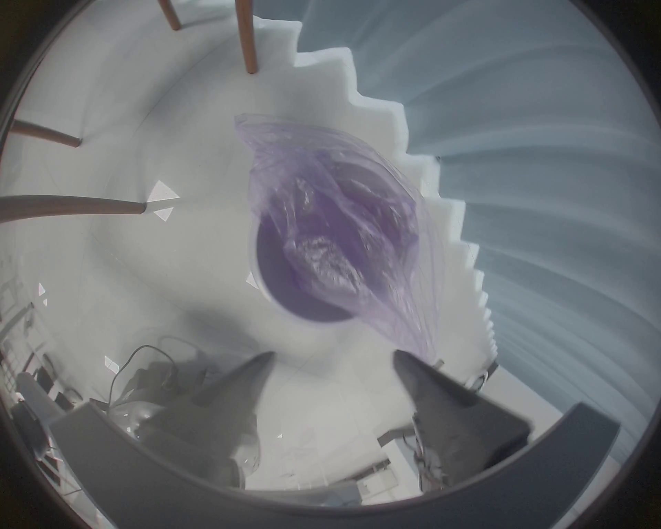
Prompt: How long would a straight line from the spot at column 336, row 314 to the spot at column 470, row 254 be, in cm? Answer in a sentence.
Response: Measured in 3D, the distance from the spot at column 336, row 314 to the spot at column 470, row 254 is 77.0cm.

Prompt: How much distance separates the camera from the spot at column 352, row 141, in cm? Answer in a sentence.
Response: Measured from the camera, the spot at column 352, row 141 is 40.2cm away.

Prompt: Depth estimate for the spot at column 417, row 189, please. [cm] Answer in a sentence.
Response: From the lens, the spot at column 417, row 189 is about 49.8cm away.

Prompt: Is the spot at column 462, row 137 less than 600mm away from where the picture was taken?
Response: Yes

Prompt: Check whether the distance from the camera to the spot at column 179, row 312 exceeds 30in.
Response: No

